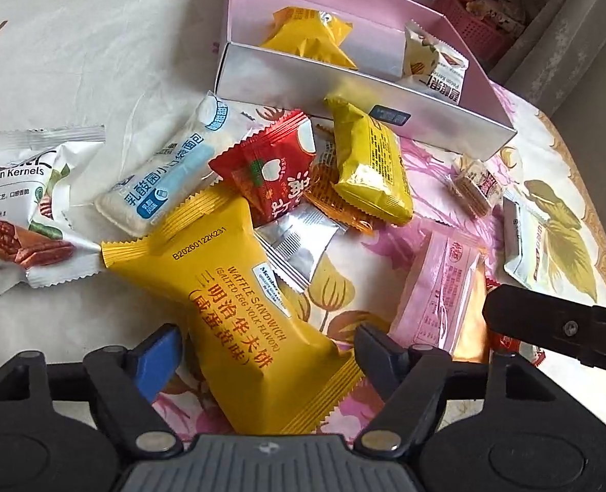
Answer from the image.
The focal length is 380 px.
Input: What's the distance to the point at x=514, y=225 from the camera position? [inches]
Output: It's roughly 10.6 in from the lens.
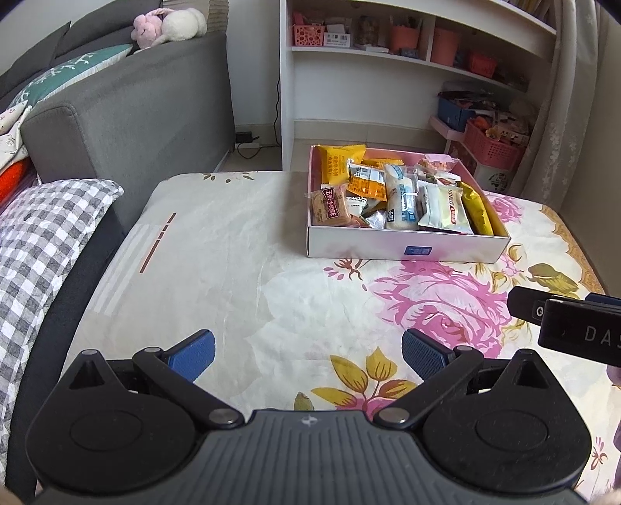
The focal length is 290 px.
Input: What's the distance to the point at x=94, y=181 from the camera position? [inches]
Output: It's roughly 13.3 in from the lens.
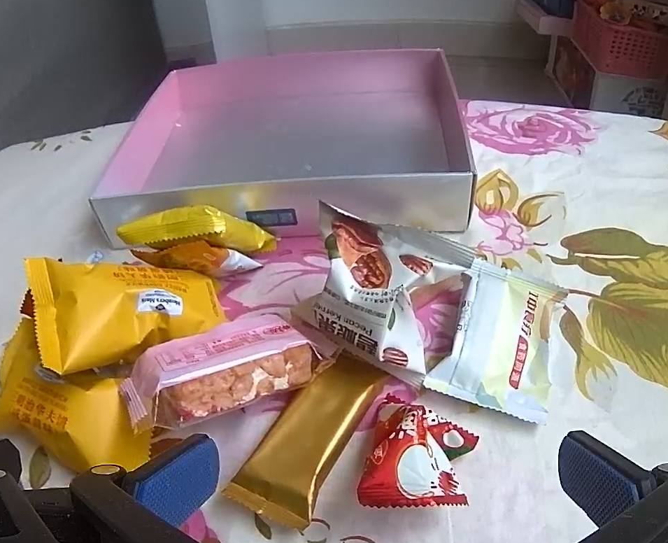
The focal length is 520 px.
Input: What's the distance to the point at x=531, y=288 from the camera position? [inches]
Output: It's roughly 10.5 in from the lens.
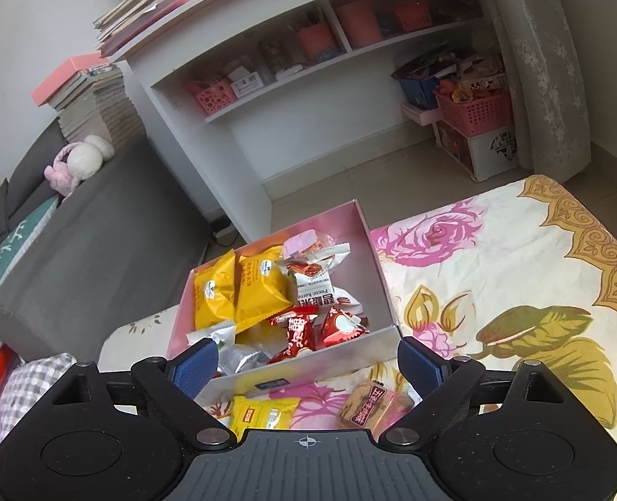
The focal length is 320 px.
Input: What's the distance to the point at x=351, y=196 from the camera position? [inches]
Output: It's roughly 42.3 in from the lens.
